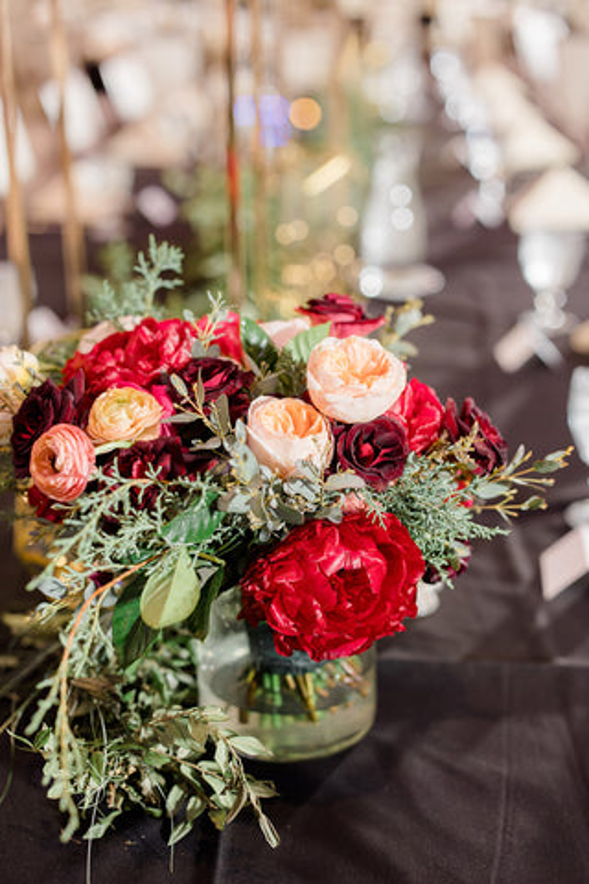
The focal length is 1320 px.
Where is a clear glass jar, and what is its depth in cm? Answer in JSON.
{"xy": [284, 689], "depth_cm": 92.6}
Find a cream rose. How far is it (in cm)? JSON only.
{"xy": [354, 378], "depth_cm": 80.7}
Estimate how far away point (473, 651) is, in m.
1.10
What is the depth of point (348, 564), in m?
0.80
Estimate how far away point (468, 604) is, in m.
1.19
